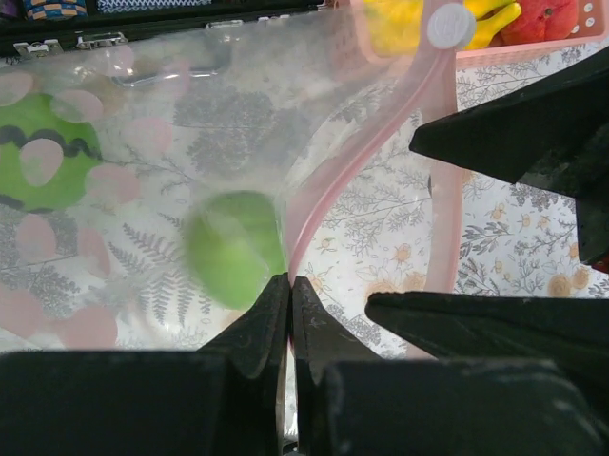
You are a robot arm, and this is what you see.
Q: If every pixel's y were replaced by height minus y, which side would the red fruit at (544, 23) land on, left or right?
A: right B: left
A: A
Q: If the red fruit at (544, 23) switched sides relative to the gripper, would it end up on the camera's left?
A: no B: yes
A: B
